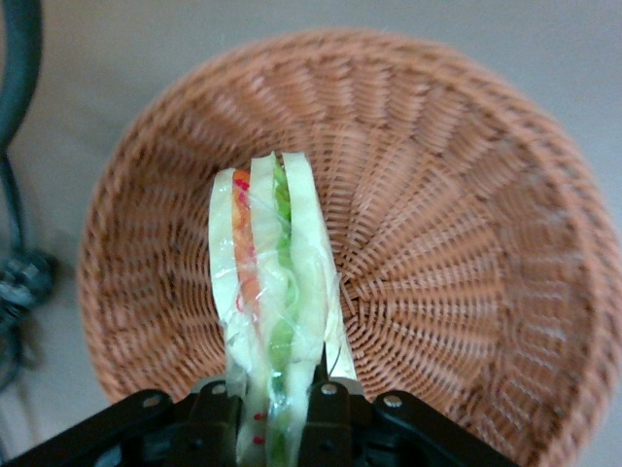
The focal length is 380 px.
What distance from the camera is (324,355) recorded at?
0.140 metres

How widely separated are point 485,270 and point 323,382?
144 millimetres

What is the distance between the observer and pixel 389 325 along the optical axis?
0.772ft

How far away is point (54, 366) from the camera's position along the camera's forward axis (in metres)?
0.306

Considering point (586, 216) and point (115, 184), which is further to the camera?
point (115, 184)

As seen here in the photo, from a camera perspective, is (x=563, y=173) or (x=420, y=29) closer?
(x=563, y=173)

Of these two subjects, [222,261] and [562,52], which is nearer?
[222,261]

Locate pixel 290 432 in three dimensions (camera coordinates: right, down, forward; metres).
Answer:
(-0.007, 0.060, 0.115)

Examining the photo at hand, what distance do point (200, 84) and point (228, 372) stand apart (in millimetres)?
142

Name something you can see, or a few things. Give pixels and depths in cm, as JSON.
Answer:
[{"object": "woven basket", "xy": [457, 223], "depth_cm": 22.0}, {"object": "sandwich", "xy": [274, 292], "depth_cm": 14.1}]

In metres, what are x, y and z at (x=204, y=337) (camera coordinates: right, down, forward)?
(-0.076, 0.068, 0.261)

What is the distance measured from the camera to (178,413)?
113mm

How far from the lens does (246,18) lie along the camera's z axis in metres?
0.238

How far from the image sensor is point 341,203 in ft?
0.757

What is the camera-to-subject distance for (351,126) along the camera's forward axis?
22.3cm

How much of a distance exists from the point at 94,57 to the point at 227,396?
0.848 ft

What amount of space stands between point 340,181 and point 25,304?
24.4 cm

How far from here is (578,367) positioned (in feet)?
0.606
